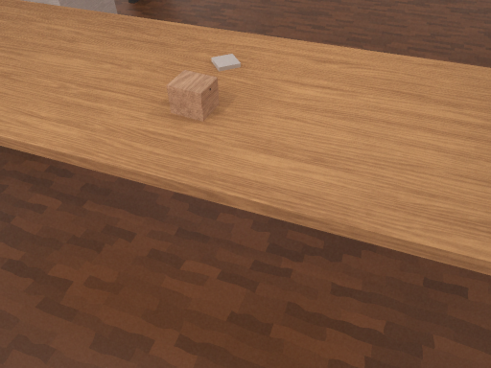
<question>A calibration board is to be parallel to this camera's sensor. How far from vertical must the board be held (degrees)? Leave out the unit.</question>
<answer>45</answer>
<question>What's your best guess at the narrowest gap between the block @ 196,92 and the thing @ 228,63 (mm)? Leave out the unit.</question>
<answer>118</answer>
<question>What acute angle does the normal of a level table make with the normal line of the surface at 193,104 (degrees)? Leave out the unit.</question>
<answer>90</answer>
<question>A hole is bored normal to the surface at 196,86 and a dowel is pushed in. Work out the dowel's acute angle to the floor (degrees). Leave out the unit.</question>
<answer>89</answer>
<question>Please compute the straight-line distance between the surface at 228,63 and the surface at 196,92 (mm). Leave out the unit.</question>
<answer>215</answer>
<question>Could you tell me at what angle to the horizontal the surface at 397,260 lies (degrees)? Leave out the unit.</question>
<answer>0</answer>
